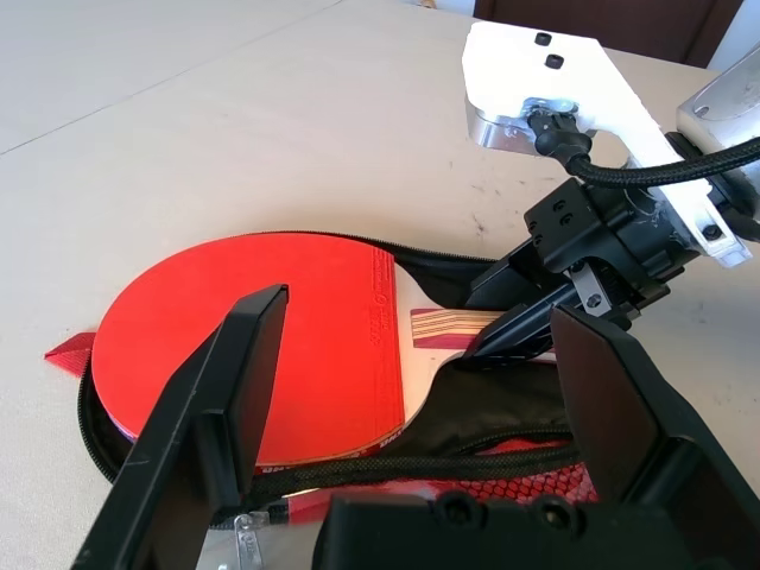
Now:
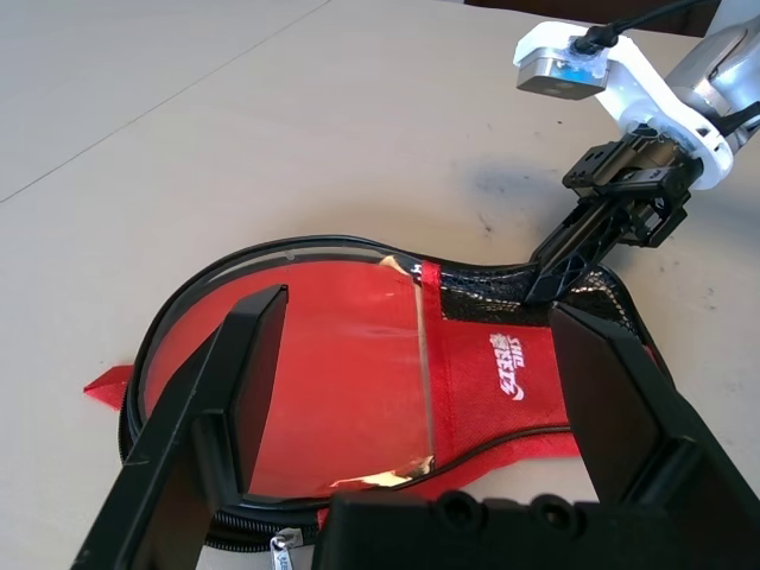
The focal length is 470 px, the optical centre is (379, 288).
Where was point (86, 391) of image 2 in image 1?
[46, 357]
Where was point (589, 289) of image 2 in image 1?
hidden
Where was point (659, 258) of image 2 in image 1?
hidden
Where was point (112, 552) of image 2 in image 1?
on the gripper
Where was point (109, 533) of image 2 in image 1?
on the gripper
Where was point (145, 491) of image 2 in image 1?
on the gripper
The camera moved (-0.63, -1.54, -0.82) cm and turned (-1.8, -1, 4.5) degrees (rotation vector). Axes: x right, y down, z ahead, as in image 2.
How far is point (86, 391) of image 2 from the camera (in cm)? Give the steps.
Match in image 1: (46, 357)
Lens distortion: small
With the camera's turn undone = (46, 357) rotated by (1.8, 1, -4.5) degrees = (65, 366)
Disparity in y = 366 − 391 = -25 px
Pixels from centre = 366 − 288 = 78 px
Depth = (focal length × move down − pixels from centre × move ahead) / disparity = (470 × (-1.54) − 78 × (-0.82)) / (-25) = (-723.8 − (-63.96)) / (-25) = -659.84 / (-25) = 26.4 cm
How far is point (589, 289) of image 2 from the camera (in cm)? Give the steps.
Match in image 1: hidden, so can't triangulate
Depth ≈ 29.1 cm
